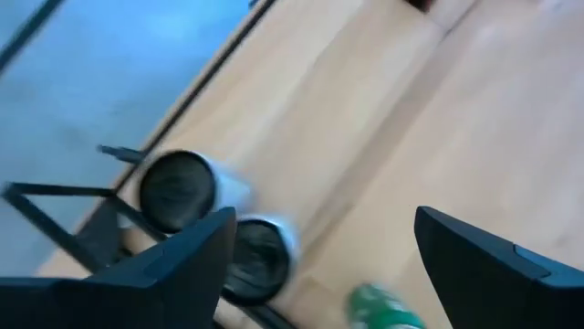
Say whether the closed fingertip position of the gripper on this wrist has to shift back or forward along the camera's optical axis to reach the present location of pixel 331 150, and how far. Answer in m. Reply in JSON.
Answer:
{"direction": "forward", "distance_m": 0.241}

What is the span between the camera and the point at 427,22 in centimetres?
36.5

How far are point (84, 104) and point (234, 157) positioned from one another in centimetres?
136.7

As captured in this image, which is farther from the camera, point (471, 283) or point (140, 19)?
point (140, 19)

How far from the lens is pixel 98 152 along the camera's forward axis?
1319 mm

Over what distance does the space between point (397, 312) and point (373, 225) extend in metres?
0.129

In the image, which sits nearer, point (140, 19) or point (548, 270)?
point (548, 270)

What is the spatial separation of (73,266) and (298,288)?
28.9cm

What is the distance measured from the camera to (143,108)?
1.343 metres

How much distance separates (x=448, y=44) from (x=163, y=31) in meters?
1.374

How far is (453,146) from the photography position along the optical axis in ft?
1.284

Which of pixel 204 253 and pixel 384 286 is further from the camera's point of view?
pixel 384 286

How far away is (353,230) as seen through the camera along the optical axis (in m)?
0.381

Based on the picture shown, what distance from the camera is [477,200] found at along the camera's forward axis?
1.252ft

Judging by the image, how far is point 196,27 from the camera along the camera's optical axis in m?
1.397

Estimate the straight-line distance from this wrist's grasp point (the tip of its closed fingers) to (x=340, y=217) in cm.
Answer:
28.2

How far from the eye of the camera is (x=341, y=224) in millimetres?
383

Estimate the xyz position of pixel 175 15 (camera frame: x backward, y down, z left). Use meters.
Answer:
(-1.402, -0.725, 0.570)

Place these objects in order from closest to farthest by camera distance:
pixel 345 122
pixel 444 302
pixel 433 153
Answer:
pixel 444 302 < pixel 345 122 < pixel 433 153

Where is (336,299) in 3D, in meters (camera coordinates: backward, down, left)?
(-0.371, 0.166, -0.052)

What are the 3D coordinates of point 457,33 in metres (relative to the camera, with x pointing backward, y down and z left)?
(-0.411, -0.188, -0.229)

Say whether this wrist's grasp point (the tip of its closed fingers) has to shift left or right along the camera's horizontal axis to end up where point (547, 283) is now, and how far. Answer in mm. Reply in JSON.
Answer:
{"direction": "right", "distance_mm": 38}

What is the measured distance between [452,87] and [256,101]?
0.267m

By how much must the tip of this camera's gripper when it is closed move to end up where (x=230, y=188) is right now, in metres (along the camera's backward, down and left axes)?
(-0.211, 0.004, 0.080)

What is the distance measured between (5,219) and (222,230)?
1.759 m

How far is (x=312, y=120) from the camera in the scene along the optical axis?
0.354 meters

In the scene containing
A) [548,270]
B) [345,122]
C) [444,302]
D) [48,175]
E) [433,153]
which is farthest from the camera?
[48,175]
